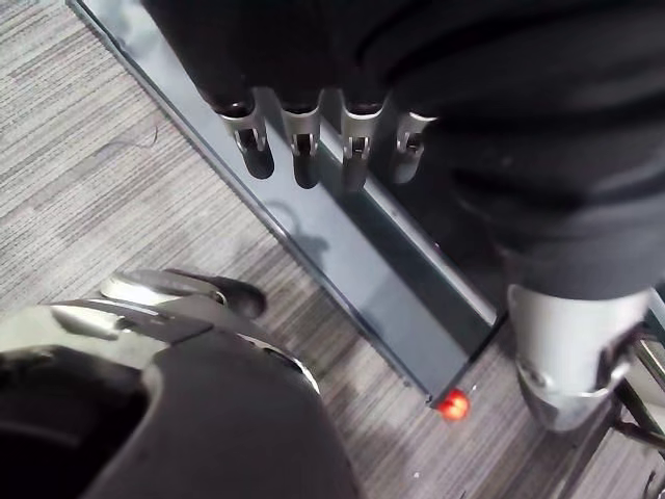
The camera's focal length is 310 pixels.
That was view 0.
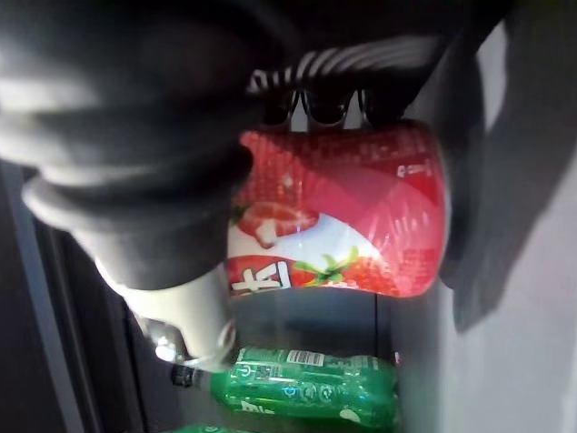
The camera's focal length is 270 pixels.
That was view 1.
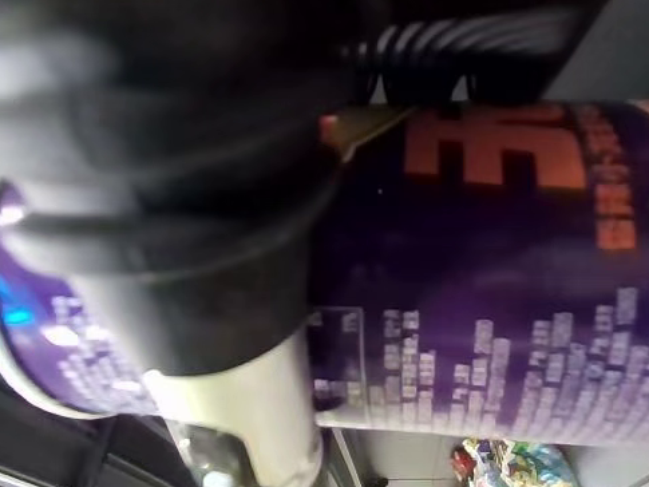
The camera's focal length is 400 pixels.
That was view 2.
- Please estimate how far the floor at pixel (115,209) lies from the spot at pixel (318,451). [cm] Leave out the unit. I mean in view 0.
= 56.3
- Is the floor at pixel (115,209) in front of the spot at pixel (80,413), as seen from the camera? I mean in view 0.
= Nope
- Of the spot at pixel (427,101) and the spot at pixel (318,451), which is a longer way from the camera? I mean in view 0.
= spot at pixel (318,451)
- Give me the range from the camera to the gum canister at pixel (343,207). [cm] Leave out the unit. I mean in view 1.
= 8.6
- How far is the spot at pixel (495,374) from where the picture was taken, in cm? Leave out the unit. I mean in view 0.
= 66.1
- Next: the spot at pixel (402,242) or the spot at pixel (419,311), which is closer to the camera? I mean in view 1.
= spot at pixel (402,242)
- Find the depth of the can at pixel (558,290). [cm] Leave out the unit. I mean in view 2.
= 6.5
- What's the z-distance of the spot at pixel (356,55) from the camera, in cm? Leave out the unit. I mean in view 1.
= 6.5
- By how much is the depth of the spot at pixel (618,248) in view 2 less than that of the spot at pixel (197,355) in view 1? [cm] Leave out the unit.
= 2.1
